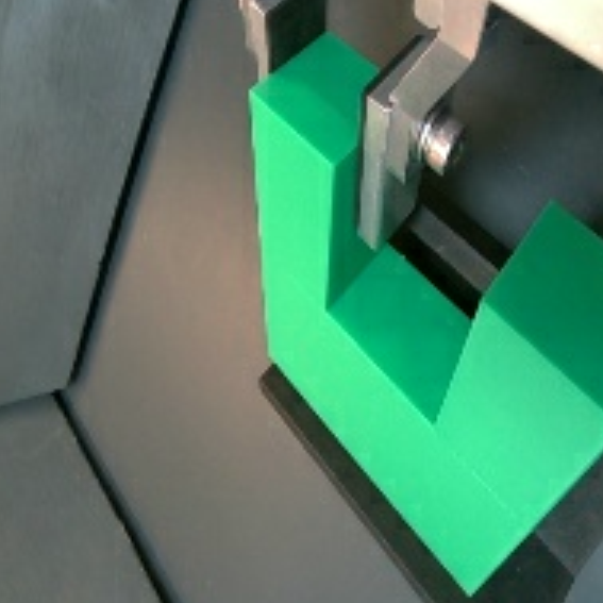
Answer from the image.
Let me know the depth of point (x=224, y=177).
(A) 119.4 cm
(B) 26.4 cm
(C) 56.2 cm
B
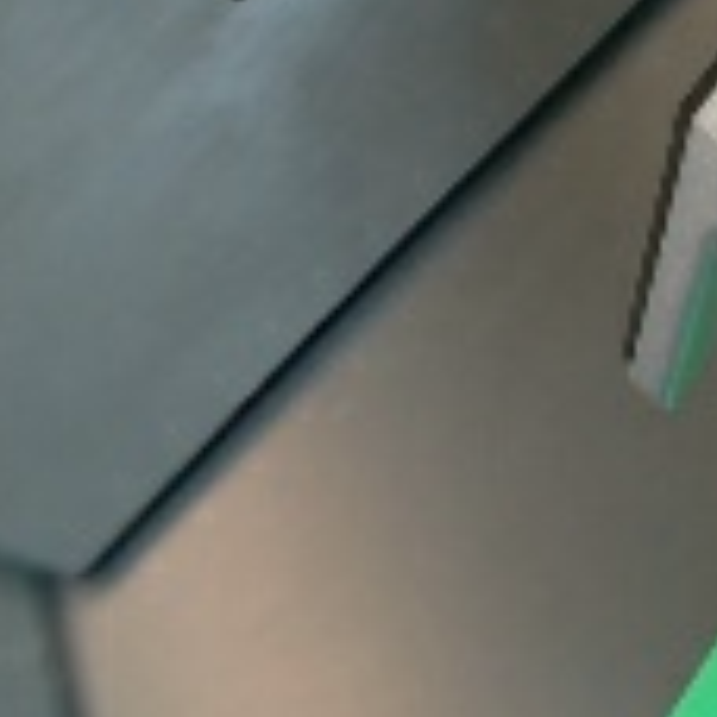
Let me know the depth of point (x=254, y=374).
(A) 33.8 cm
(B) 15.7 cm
A
